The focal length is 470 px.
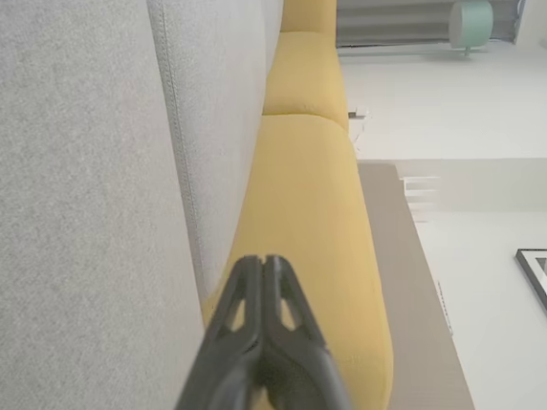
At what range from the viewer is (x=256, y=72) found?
1210 millimetres

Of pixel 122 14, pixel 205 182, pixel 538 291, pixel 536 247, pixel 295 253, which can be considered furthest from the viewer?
pixel 536 247

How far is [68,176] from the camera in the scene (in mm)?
235

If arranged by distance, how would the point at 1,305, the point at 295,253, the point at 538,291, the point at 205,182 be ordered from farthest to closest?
the point at 538,291, the point at 295,253, the point at 205,182, the point at 1,305

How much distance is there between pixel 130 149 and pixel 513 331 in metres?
1.623

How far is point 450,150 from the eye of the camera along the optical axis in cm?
212.5

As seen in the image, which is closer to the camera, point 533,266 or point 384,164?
point 533,266

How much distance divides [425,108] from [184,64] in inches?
85.90

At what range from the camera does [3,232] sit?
7.27 inches

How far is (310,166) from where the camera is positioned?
4.511ft

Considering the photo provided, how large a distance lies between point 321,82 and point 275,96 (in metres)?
0.245

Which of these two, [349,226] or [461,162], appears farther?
[461,162]

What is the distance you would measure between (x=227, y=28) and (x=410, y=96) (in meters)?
2.128

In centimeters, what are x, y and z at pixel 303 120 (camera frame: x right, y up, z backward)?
(10.5, 29.5, -167.2)

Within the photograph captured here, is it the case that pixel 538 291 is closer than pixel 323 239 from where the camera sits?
No

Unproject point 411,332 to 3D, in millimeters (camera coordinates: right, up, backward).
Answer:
(369, -341, -1246)

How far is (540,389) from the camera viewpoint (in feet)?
4.500

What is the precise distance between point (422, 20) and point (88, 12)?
3.782 meters

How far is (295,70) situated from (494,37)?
2.308 m

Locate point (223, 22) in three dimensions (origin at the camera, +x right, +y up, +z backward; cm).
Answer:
(-8.1, 29.3, -76.5)

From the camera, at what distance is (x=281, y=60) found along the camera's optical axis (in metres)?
2.220

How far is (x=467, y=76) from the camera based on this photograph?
2.962m

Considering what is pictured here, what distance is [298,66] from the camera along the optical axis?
2.145 m
